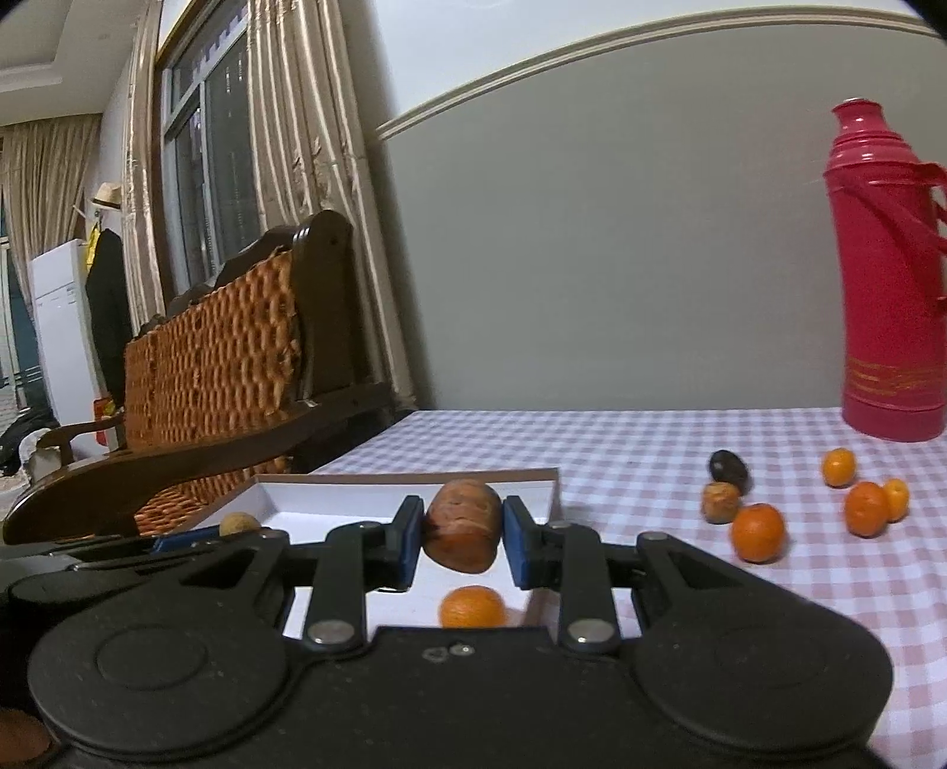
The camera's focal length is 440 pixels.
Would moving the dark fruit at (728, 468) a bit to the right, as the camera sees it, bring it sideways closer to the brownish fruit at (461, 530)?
no
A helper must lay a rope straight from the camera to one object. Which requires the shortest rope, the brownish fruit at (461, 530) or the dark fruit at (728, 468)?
the brownish fruit
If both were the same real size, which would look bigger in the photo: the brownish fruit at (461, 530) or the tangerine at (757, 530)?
the brownish fruit
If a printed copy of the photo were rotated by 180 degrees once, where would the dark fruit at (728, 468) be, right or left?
left
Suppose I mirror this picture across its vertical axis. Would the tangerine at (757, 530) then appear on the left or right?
left
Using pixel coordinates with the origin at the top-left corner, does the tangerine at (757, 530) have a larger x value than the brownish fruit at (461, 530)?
yes
